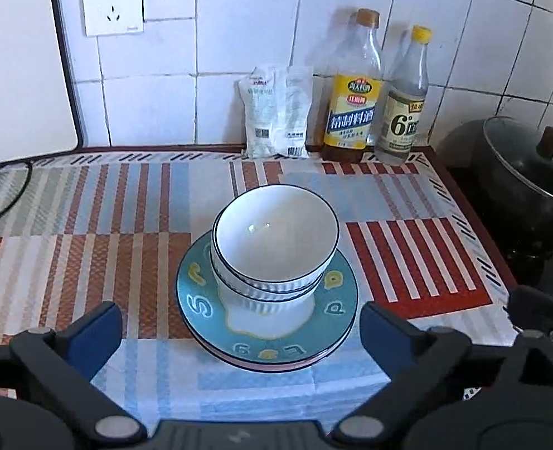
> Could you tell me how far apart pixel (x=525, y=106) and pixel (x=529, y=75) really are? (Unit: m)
0.078 meters.
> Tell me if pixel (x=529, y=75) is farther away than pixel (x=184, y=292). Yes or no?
Yes.
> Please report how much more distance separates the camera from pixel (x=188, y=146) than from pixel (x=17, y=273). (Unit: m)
0.237 meters.
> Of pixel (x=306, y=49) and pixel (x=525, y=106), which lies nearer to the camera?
Pixel (x=306, y=49).
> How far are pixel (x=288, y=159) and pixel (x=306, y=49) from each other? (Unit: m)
0.186 meters.
